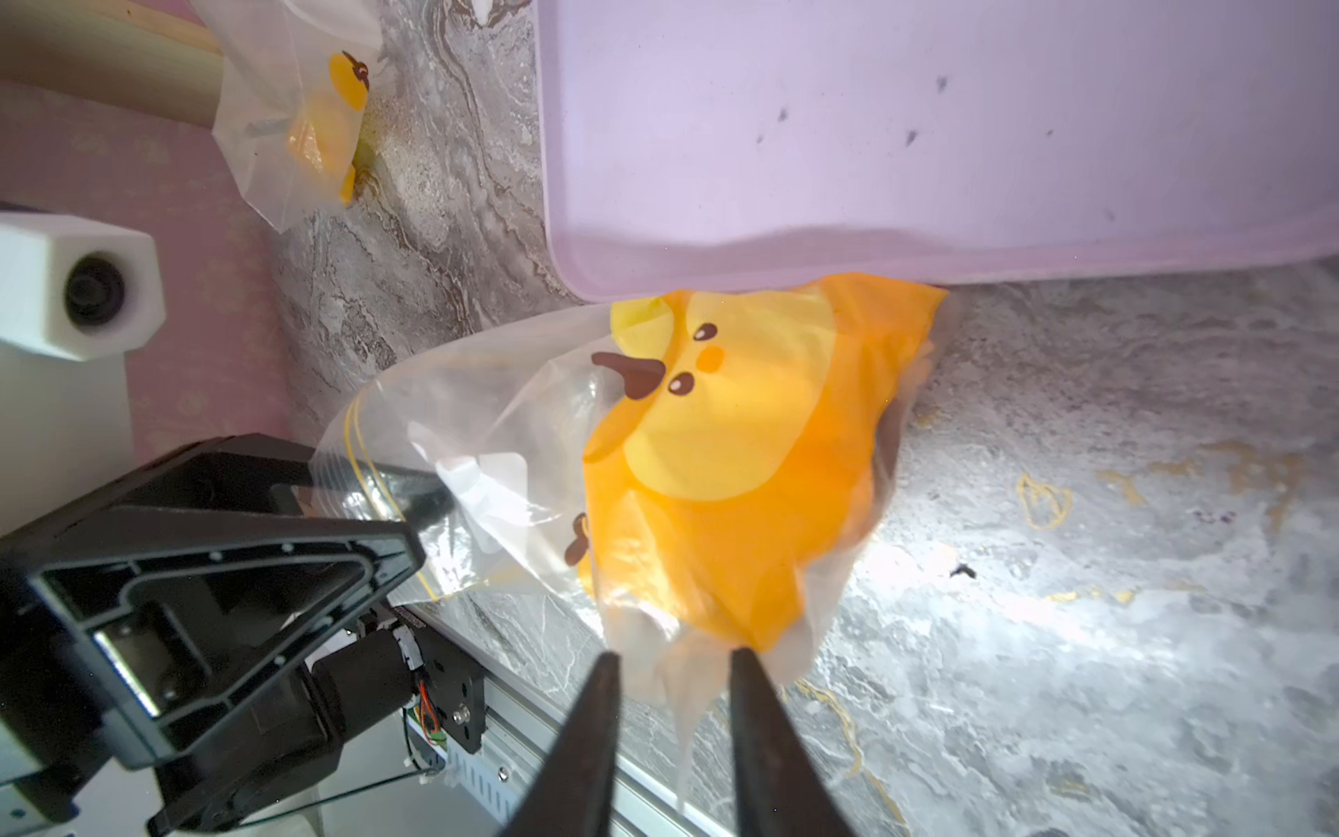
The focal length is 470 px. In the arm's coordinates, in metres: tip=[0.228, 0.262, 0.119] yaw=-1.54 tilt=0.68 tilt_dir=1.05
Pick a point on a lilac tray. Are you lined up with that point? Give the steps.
Lilac tray: at (936, 141)
Spot straight below the gripper: (832, 520)
Gap right in the picture ≈ 0.029 m
Gap up in the picture ≈ 0.123 m
Picture right, in the arm's axes = (cos(yaw), sin(yaw)) = (cos(-1.54), sin(-1.54)) = (0.031, -1.000)
Picture up, in the arm's axes = (-sin(yaw), cos(yaw)) = (1.000, 0.031)
Move = gap right × picture right + gap up × picture up = 0.029 × (0.031, -1.000) + 0.123 × (1.000, 0.031) = (0.124, -0.025) m
Goal = tip + move = (0.228, 0.262) + (0.124, -0.025) = (0.352, 0.237) m
Distance to move = √(0.124² + (-0.025)²) = 0.126 m
Lined up (within 0.02 m)? 0.126 ≥ 0.02, so no
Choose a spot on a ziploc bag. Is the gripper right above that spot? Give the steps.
Ziploc bag: at (300, 47)
Spot straight below the gripper: (832, 520)
Gap right in the picture ≈ -0.292 m
Gap up in the picture ≈ 0.220 m
Picture right, in the arm's axes = (cos(yaw), sin(yaw)) = (cos(-1.54), sin(-1.54)) = (0.031, -1.000)
Picture up, in the arm's axes = (-sin(yaw), cos(yaw)) = (1.000, 0.031)
Move = gap right × picture right + gap up × picture up = -0.292 × (0.031, -1.000) + 0.220 × (1.000, 0.031) = (0.211, 0.299) m
Goal = tip + move = (0.228, 0.262) + (0.211, 0.299) = (0.439, 0.561) m
Distance to move = √(0.211² + 0.299²) = 0.366 m
Lined up (within 0.02 m)? 0.366 ≥ 0.02, so no
